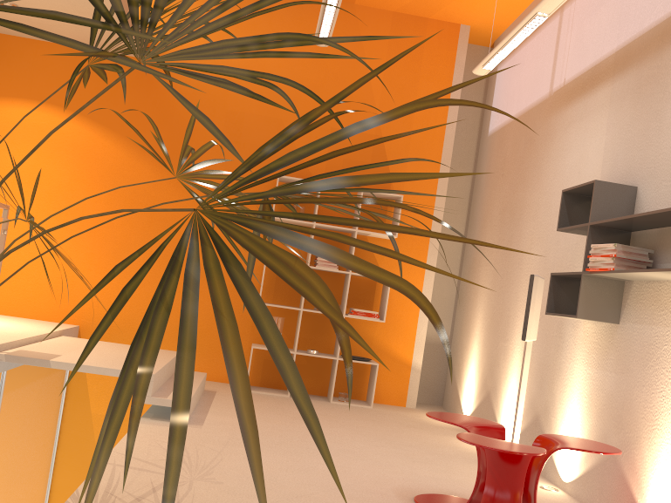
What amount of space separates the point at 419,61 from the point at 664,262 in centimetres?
431

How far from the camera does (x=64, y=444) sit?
7.22 m

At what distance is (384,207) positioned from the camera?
25.0 feet

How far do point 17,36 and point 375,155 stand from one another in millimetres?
3557

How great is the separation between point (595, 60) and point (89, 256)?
4.76 meters

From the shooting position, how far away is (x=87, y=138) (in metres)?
7.36

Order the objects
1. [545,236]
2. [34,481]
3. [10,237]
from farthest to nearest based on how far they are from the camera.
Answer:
[10,237]
[34,481]
[545,236]

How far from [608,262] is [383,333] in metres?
3.74

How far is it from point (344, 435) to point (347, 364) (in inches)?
179

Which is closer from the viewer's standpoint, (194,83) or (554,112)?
(554,112)

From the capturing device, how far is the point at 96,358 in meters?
5.44

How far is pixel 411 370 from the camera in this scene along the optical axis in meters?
7.56

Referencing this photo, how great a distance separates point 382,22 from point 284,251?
22.4ft

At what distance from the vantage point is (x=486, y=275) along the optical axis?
23.2 feet

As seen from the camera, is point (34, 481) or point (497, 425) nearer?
point (497, 425)

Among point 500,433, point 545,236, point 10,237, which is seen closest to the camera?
point 500,433

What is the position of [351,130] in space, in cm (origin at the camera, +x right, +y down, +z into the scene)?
(3, -21, 136)

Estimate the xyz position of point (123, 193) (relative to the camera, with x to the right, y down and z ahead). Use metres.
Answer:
(-2.01, -0.54, 7.37)

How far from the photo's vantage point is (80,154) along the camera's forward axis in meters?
7.35

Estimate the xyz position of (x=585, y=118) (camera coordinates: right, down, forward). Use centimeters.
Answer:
(172, -91, 529)

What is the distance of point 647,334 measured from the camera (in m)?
4.01

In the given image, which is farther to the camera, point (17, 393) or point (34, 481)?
point (34, 481)

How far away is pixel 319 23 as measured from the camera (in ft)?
17.6
